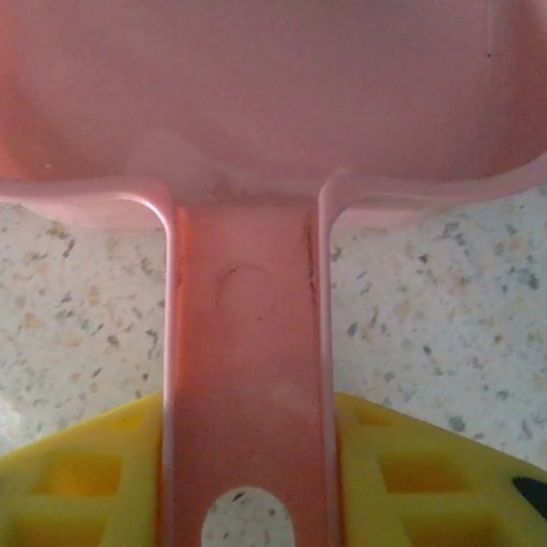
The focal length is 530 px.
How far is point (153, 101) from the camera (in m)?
0.13
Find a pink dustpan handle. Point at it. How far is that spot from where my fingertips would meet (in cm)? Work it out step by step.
Where the fingertips would meet: pixel (249, 425), depth ~ 9.3 cm
Pink dustpan handle: pixel (250, 418), depth ~ 8.0 cm
Forward = object depth - fingertip depth = 8.0 - 9.3 = -1.3 cm
Right of the fingertips ~ 0.0 cm
Down from the fingertips ~ -0.6 cm
Total distance = sqrt(forward**2 + right**2 + down**2) = sqrt((-1.3)**2 + 0.0**2 + (-0.6)**2) = 1.4 cm
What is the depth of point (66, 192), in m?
0.09
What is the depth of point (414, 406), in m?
0.12
